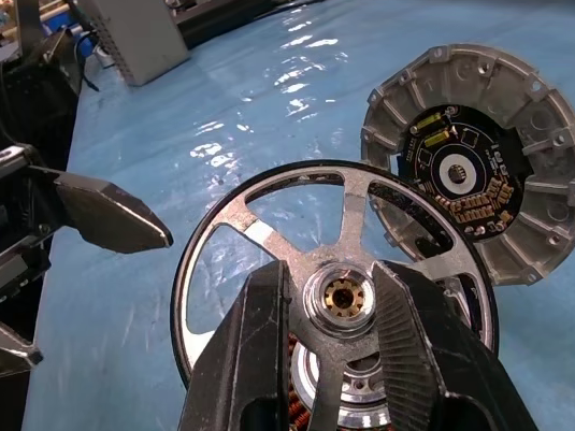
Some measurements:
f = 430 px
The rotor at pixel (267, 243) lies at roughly 10.7 cm from the camera.
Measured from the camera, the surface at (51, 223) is 16.6 cm away.
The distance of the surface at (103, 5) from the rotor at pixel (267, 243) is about 68.8 cm.
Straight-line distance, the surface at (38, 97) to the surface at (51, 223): 76.6 cm.
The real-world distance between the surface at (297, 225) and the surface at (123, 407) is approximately 15.4 cm.
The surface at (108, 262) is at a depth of 34.5 cm.
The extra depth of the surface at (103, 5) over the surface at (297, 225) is 35.1 cm.
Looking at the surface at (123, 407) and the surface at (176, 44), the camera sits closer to the surface at (123, 407).
